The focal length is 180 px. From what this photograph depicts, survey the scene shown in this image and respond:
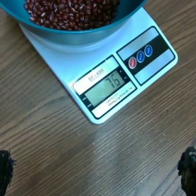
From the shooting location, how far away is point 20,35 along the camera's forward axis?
0.243 metres

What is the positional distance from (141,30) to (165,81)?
0.079 metres

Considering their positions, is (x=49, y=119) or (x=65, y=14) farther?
(x=49, y=119)

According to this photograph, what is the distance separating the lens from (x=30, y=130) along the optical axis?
0.738 ft

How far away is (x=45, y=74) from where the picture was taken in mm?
238

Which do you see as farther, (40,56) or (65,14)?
(40,56)

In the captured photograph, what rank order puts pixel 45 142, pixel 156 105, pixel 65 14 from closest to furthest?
pixel 65 14 < pixel 45 142 < pixel 156 105

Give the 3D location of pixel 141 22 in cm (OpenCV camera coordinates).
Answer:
(6.0, -10.3, 24.0)

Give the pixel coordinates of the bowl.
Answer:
(71, 30)

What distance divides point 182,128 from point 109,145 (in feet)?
0.345

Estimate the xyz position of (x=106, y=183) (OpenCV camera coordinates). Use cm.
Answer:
(1.1, 10.9, 22.4)

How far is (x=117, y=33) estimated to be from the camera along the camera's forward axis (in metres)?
0.232

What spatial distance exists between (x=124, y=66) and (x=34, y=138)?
5.82 inches

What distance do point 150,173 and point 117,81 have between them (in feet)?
0.422

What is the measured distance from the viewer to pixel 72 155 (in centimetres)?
22.5

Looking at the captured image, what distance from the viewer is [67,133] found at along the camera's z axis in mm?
229

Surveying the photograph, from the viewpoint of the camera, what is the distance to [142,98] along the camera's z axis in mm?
246

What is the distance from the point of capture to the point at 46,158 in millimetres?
222
